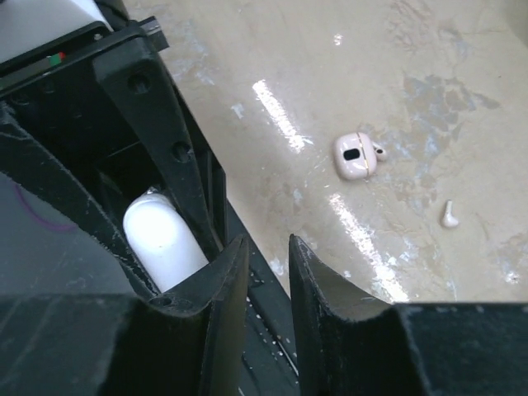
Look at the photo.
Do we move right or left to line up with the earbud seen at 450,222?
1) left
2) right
2)
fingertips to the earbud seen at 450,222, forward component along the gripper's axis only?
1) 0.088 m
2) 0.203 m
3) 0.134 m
3)
